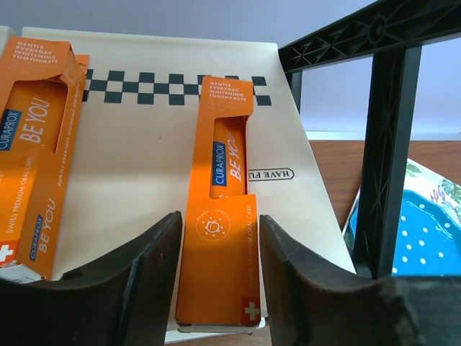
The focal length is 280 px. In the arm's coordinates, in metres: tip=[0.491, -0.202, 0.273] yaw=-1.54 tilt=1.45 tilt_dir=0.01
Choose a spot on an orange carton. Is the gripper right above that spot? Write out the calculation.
Orange carton: pixel (220, 237)
Spot straight below the gripper: (219, 221)
Error right in the picture ≈ 0.000 m
Error up in the picture ≈ -0.014 m
Picture right, in the arm's axes = (cos(yaw), sin(yaw)) = (cos(-1.54), sin(-1.54)) = (0.031, -1.000)
Picture up, in the arm's axes = (-sin(yaw), cos(yaw)) = (1.000, 0.031)
Move = error right × picture right + error up × picture up = 0.000 × (0.031, -1.000) + (-0.014) × (1.000, 0.031) = (-0.014, 0.000) m
Target = tip + move = (0.491, -0.202) + (-0.014, 0.000) = (0.477, -0.202) m
Distance to move = √((-0.014)² + 0.000²) = 0.014 m
Lined up (within 0.02 m)? 0.014 < 0.02, so yes
